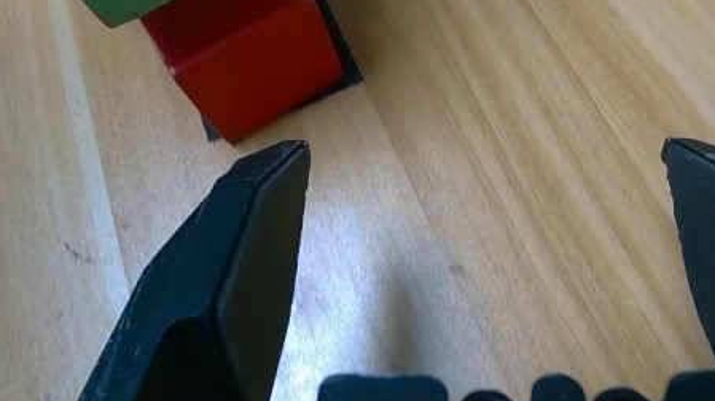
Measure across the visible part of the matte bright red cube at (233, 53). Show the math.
True size ≈ 4.0 cm
Edge pixels: (179, 85), (317, 6)
Size in the image = √((317 − 179)² + (85 − 6)²) = 159 px
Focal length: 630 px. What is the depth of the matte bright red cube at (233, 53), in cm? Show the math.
Depth = focal length × true size / size in the image = 630 × 4.0 / 159 = 15.8 cm
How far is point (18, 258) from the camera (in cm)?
17.0
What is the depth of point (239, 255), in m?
0.088
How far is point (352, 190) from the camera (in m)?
0.174
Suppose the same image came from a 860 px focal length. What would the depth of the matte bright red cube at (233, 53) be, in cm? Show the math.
Depth = focal length × true size / size in the image = 860 × 4.0 / 159 = 21.6 cm
